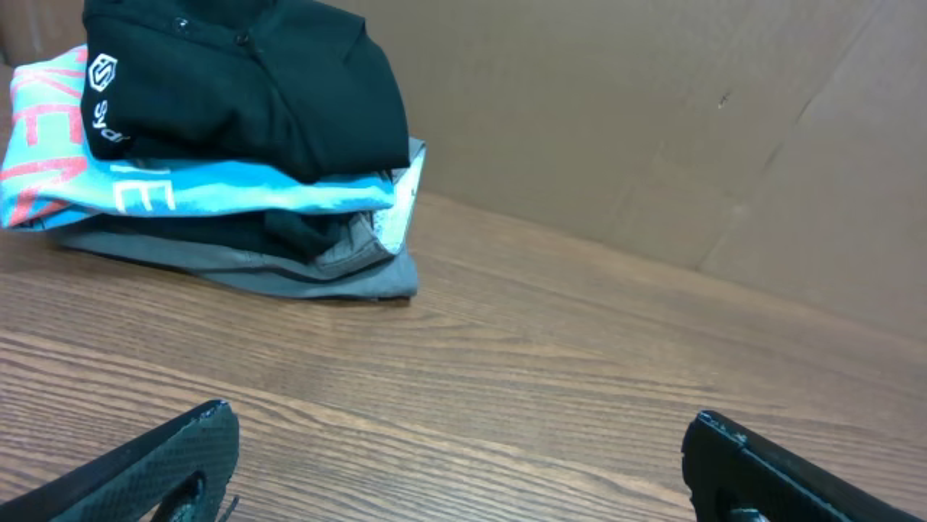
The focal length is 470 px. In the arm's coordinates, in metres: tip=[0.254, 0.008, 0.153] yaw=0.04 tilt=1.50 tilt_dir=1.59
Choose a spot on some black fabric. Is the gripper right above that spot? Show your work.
Black fabric: at (252, 80)
Spot straight below the gripper: below the image
Offset right in the image ~ -0.143 m
Offset up in the image ~ 0.262 m
Image right, in the arm's axes = (cos(yaw), sin(yaw)) = (cos(0.04), sin(0.04)) = (0.999, 0.040)
Image up, in the arm's axes = (-sin(yaw), cos(yaw)) = (-0.040, 0.999)
Move = offset right * image right + offset up * image up = -0.143 * (0.999, 0.040) + 0.262 * (-0.040, 0.999) = (-0.153, 0.256) m
Goal = tip + move = (0.254, 0.008) + (-0.153, 0.256) = (0.101, 0.264) m
Distance to move = sqrt((-0.153)**2 + 0.256**2) = 0.298 m
Lined up (within 0.02 m)? 0.298 >= 0.02, so no
